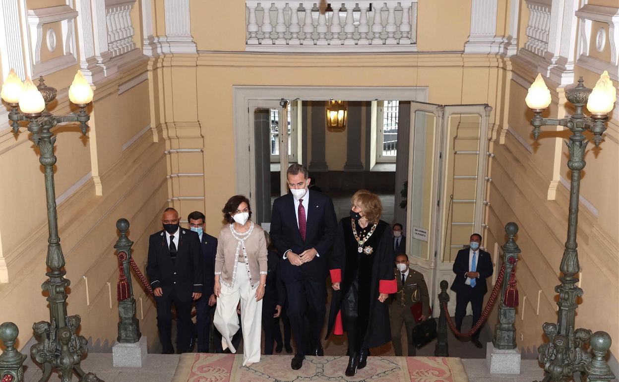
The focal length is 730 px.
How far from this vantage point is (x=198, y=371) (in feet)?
21.5

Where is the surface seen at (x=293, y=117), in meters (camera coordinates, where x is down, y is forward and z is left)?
(-1.93, 19.11, 0.41)

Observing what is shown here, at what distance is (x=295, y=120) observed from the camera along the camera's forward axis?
19156 mm

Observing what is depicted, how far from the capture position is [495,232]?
10.7 m

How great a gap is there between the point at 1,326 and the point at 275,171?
14257 millimetres

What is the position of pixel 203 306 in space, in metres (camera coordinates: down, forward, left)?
(1.29, 8.09, 1.18)

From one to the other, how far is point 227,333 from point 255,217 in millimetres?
5353

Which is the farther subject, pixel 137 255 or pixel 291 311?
pixel 137 255

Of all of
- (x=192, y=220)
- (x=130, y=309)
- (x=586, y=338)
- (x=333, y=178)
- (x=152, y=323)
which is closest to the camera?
(x=586, y=338)

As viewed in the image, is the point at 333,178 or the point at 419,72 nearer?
the point at 419,72

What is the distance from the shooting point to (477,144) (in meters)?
10.9

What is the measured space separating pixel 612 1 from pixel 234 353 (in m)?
4.72

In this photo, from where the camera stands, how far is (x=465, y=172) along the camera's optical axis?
11.0 meters

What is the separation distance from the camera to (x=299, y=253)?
6633 mm

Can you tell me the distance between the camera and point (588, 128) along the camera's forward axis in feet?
17.7

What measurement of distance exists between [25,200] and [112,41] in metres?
3.12

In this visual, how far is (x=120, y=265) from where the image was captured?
680cm

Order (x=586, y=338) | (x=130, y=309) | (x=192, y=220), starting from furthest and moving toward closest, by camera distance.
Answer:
(x=192, y=220), (x=130, y=309), (x=586, y=338)

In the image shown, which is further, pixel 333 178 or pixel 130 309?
pixel 333 178

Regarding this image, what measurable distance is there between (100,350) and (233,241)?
2.69 meters

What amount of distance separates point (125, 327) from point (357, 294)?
6.93 ft

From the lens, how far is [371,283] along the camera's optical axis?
6.39m

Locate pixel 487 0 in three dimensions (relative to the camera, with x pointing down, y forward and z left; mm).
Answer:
(-2782, 10641, -2601)
